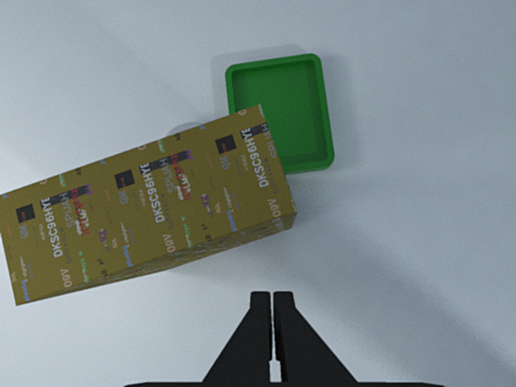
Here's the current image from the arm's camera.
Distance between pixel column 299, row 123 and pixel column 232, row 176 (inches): 11.0 in
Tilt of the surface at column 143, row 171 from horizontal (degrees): 0°
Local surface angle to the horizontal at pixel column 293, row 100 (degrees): 0°
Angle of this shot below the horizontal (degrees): 81°
